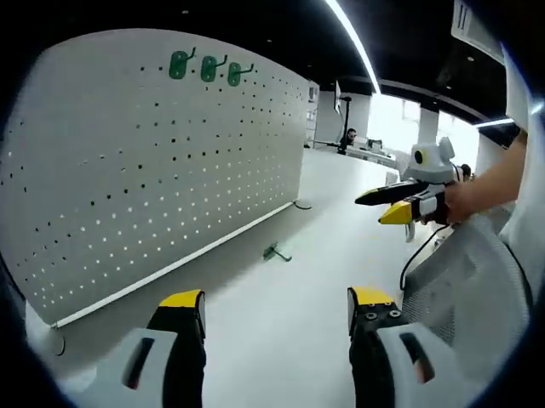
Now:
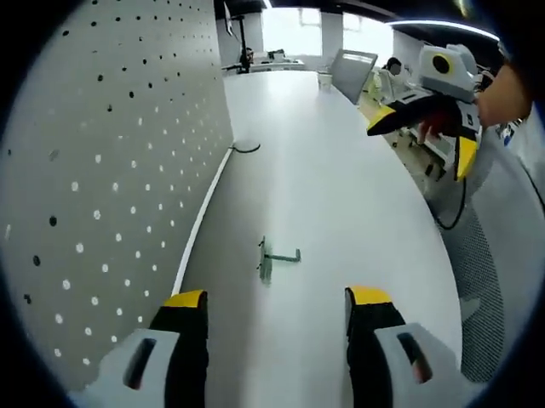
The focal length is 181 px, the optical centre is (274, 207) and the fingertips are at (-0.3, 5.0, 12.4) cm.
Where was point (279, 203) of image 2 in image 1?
[299, 236]
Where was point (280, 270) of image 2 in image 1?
[276, 259]
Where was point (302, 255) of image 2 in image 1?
[293, 260]
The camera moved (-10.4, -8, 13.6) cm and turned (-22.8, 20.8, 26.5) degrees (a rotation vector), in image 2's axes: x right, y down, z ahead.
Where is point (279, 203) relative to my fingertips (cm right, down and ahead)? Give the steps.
Same point in image 1: (299, 236)
Lens distortion: small
Corrected for the turn = (299, 236) rotated by (22.8, -20.8, -26.5) degrees = (227, 166)
Disparity in x = 227 - 279 = -52 px
Pixels from centre = 227 - 274 = -47 px
Depth = (focal length * move right - pixels from centre * move ahead) / disparity = (181 * (-10.4) - (-47) * 13.6) / (-52) = (-1882.4 - (-639.2)) / (-52) = -1243.2 / (-52) = 23.9 cm
Right of the camera = (x - centre x) * depth / focal length = (279 - 274) * 23.9 / 181 = 0.7 cm
Down from the camera = (y - centre y) * depth / focal length = (203 - 207) * 23.9 / 181 = -0.5 cm
Offset = (right, down, depth) - fingertips = (0.7, -0.5, 23.9) - (-0.3, 5.0, 12.4) = (1.0, -5.5, 11.5) cm
Between the fingers? no
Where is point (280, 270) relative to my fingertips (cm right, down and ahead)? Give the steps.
Same point in image 1: (276, 259)
Lens distortion: small
Corrected for the turn = (276, 259) rotated by (22.8, -20.8, -26.5) degrees = (217, 197)
Disparity in y = 197 - 270 = -73 px
Pixels from centre = 197 - 207 = -10 px
Depth = (focal length * move down - pixels from centre * move ahead) / disparity = (181 * (-8) - (-10) * 13.6) / (-73) = (-1448 - (-136)) / (-73) = -1312 / (-73) = 18.0 cm
Right of the camera: about 0.6 cm
Down from the camera: about 6.5 cm
Offset = (right, down, depth) - fingertips = (0.6, 6.5, 18.0) - (-0.3, 5.0, 12.4) = (0.9, 1.5, 5.6) cm
Between the fingers? no
